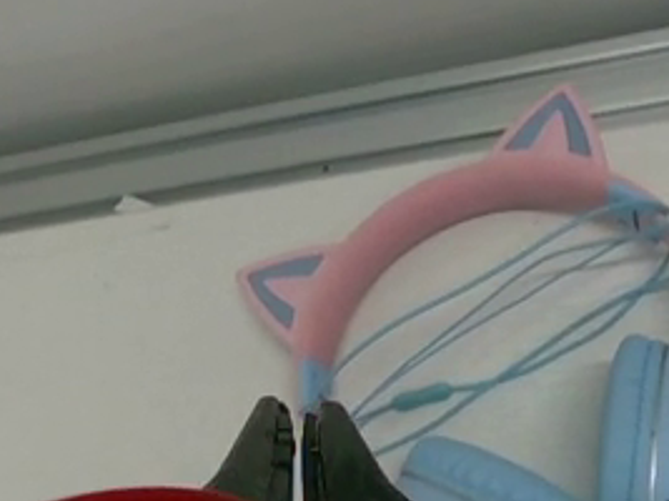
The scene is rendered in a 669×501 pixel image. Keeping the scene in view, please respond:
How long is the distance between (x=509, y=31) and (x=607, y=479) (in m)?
0.257

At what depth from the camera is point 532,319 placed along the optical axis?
428 millimetres

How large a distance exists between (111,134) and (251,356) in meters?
0.185

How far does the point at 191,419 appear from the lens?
453mm

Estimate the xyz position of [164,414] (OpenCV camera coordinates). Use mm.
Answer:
(-80, 77, 457)

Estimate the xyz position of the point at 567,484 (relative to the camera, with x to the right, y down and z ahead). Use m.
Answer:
(0.093, 0.094, 0.395)

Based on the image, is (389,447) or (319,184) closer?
(389,447)

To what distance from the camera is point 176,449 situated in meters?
0.450

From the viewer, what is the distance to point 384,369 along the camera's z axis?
17.13 inches

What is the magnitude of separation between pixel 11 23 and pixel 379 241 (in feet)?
0.709

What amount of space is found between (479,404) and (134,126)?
267 mm

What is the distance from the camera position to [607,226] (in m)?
0.434

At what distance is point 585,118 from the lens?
1.402 ft

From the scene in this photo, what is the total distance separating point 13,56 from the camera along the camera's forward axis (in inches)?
20.03

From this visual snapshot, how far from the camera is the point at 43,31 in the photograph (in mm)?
493

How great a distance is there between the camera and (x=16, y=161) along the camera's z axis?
56.1 cm

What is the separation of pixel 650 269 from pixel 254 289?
0.564 feet

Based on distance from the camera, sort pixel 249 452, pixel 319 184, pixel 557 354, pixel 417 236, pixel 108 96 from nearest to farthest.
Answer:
pixel 249 452 → pixel 557 354 → pixel 417 236 → pixel 319 184 → pixel 108 96

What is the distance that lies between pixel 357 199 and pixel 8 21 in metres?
0.194

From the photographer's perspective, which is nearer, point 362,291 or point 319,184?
point 362,291

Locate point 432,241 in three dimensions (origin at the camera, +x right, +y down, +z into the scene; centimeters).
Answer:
(4.4, -0.4, 45.3)

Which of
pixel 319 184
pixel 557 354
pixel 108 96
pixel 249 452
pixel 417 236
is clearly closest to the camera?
pixel 249 452
